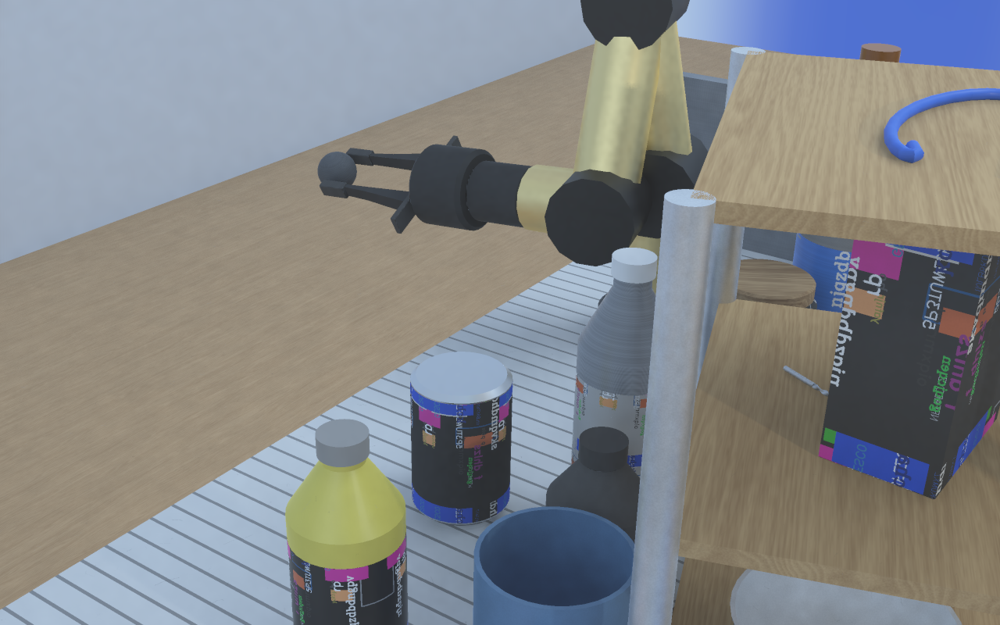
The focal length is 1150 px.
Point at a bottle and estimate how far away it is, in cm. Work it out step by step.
Position in the image: (347, 536)
Edge pixels: (286, 523), (405, 521)
Apparent size = sqrt((405 - 286)**2 + (523 - 521)**2) = 119 px
Physical size ~ 6.7 cm
Distance = focal length * physical size / apparent size = 1150 * 6.7 / 119 = 64.7 cm
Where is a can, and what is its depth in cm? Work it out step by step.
Position in the image: (461, 437)
Edge pixels: (461, 351), (461, 525)
Apparent size = 525 - 351 = 174 px
Physical size ~ 12.7 cm
Distance = focal length * physical size / apparent size = 1150 * 12.7 / 174 = 83.9 cm
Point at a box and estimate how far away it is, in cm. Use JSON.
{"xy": [914, 364], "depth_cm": 55.6}
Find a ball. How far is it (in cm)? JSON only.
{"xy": [337, 168], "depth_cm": 115.3}
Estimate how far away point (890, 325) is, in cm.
55.7
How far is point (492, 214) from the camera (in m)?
1.052
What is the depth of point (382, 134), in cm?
401.3
